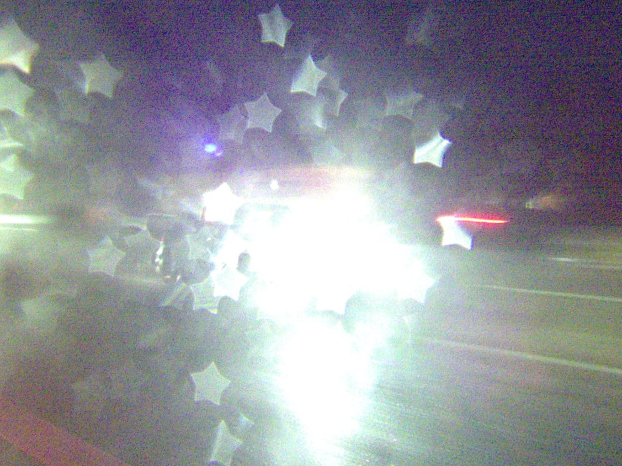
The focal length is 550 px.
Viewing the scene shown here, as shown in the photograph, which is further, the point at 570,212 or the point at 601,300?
the point at 570,212

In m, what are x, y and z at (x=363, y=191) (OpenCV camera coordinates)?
(2.82, -2.23, 30.59)

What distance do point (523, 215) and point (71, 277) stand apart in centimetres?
1043

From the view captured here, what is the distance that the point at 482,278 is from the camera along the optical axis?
10.0m

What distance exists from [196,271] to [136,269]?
156 cm

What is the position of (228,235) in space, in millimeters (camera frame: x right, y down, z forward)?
(-1397, 42, 9230)

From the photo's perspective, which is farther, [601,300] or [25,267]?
[25,267]

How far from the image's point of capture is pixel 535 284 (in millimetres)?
9372

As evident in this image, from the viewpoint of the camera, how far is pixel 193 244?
8885 millimetres

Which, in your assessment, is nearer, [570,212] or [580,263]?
[580,263]

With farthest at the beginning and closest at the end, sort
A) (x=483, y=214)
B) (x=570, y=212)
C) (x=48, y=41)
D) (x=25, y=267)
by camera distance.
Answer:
(x=483, y=214), (x=570, y=212), (x=25, y=267), (x=48, y=41)

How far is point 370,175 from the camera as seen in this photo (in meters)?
30.3

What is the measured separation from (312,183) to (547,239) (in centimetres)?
2016

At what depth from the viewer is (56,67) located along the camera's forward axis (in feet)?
3.93

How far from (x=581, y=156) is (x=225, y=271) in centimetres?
6432

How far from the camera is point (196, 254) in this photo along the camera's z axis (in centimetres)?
884

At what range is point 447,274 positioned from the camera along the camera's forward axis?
10.7 m

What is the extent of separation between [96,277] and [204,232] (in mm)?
2856

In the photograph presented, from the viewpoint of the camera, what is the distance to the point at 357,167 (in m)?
30.8

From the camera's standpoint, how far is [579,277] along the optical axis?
10154 mm

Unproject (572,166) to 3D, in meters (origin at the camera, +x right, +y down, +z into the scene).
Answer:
(29.40, -7.46, 64.85)

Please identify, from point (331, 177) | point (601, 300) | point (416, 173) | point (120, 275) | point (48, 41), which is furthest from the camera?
point (416, 173)

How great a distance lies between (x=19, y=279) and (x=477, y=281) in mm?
8595
